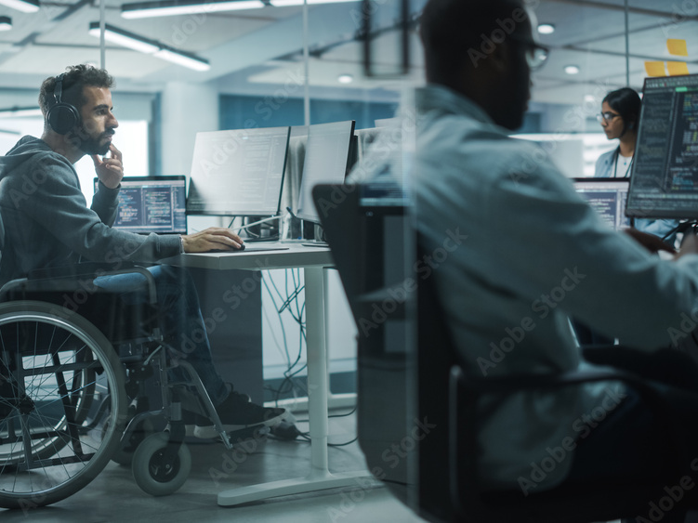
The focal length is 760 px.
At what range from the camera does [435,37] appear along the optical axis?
3.23 feet

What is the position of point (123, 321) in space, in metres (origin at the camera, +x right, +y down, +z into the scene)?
(-0.65, 0.17, 2.14)

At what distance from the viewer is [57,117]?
2302 millimetres

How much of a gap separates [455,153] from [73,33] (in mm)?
2733

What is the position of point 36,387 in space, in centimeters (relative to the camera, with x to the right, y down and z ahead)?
(-90, 36, 214)

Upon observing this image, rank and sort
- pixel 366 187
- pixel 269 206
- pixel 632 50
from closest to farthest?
pixel 366 187 → pixel 269 206 → pixel 632 50

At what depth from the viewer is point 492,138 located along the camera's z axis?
0.90 m

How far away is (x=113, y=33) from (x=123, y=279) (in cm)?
148

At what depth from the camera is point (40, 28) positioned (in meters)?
3.14

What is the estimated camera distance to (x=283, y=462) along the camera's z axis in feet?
8.58

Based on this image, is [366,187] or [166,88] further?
[166,88]

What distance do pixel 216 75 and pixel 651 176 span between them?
2.57 meters

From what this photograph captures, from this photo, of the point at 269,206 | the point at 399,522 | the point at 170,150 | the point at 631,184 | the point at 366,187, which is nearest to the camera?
the point at 366,187

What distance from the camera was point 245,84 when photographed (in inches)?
149

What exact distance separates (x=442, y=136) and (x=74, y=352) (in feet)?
5.14

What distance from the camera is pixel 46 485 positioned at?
2.34 metres

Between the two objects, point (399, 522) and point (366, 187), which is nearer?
point (366, 187)

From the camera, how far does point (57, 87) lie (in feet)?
7.81

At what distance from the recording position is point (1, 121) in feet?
9.85

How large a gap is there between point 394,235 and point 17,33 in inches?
102

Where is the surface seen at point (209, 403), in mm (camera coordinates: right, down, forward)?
(-415, 423, 2242)

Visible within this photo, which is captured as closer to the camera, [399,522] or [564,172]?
[564,172]

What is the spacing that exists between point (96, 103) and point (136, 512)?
4.26 ft
